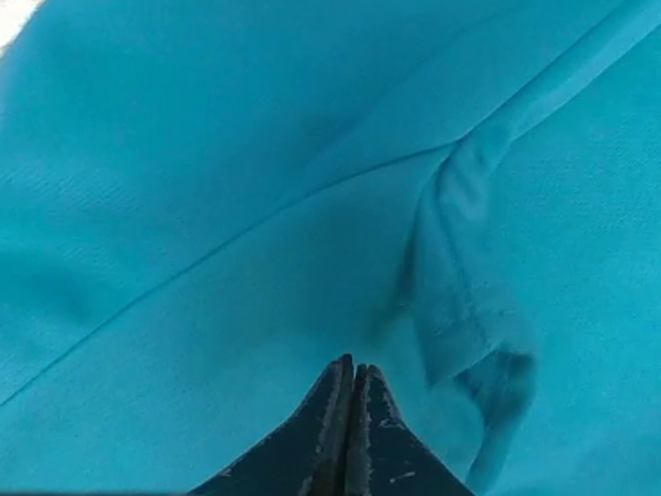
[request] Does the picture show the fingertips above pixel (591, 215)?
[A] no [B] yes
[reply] A
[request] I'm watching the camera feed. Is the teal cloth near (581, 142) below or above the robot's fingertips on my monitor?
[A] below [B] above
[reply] B
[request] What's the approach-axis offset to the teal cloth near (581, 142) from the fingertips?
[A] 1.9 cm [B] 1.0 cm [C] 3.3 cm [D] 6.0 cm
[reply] D
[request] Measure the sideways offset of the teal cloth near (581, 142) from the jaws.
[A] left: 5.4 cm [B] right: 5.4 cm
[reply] B
